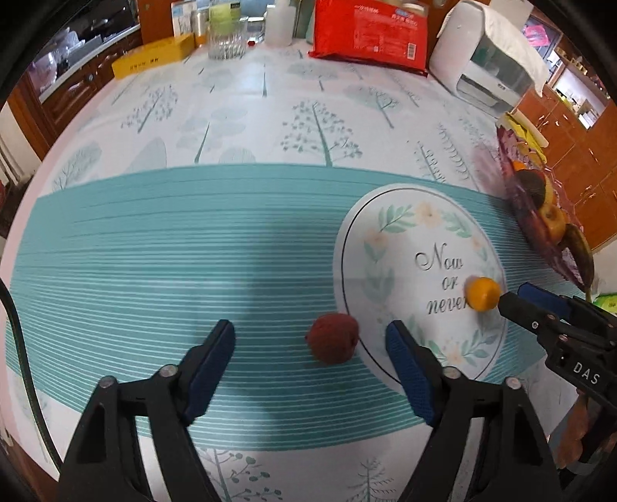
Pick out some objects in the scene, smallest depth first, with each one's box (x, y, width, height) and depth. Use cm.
1. dark red round fruit: [305, 313, 54, 52], 12.6 cm
2. small orange fruit: [464, 277, 37, 35], 15.8 cm

